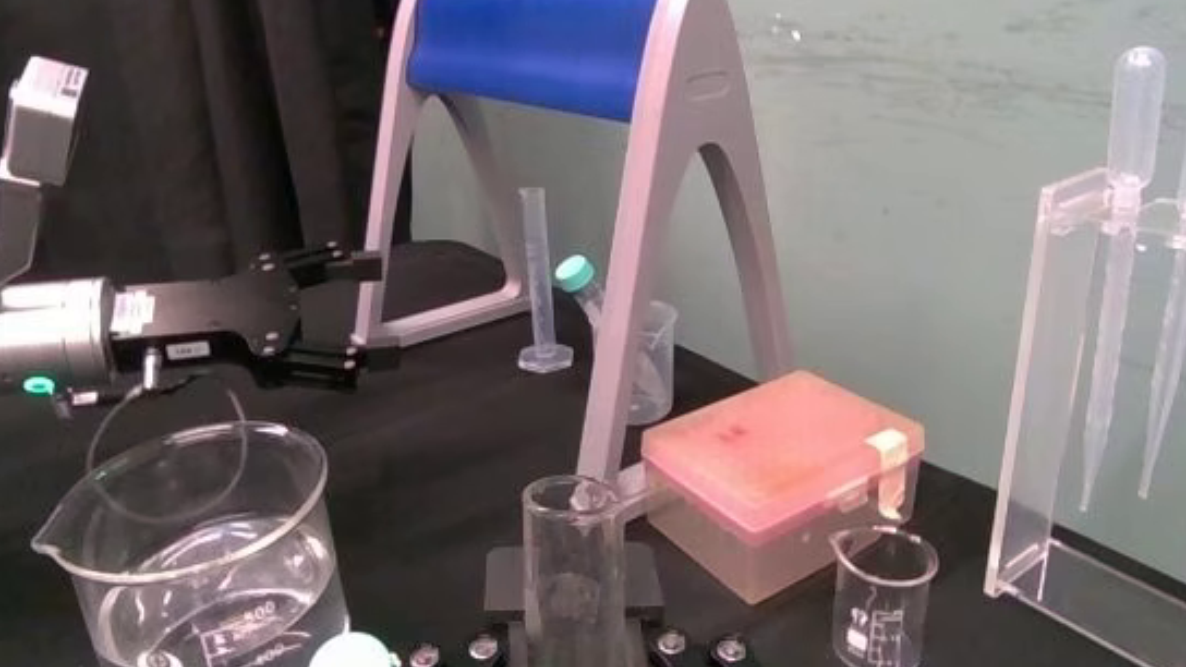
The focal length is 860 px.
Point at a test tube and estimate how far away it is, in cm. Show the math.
Location: (574, 548)
Edge pixels: (523, 613), (624, 610)
Span in pixels = √((624 − 523)² + (613 − 610)²) = 101 px
Real span ≈ 1.7 cm
Distance from the camera = focal length × real span ÷ span in pixels = 860 × 1.7 ÷ 101 = 14.5 cm
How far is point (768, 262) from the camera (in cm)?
47.2
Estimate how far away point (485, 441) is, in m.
0.548
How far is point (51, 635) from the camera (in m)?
0.409
